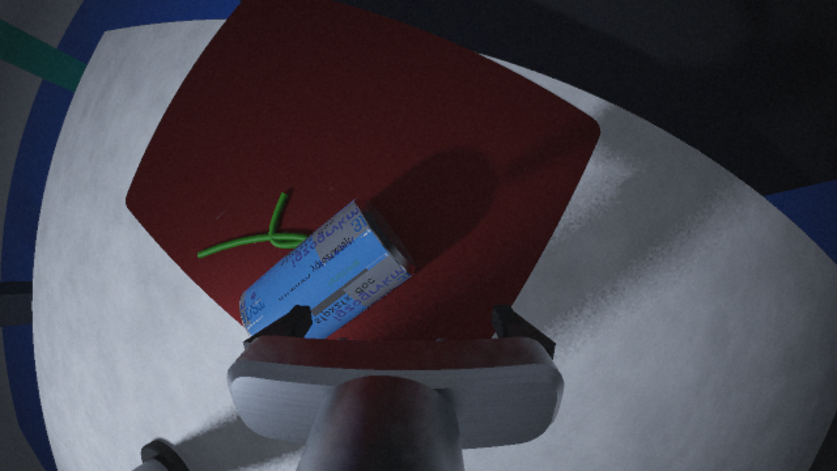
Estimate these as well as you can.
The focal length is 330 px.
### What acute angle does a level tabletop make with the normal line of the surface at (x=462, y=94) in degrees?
approx. 90°

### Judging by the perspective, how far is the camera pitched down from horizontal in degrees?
approx. 84°

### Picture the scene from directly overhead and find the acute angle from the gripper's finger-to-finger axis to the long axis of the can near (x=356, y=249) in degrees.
approx. 36°

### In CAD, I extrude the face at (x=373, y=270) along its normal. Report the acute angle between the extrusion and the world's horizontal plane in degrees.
approx. 59°

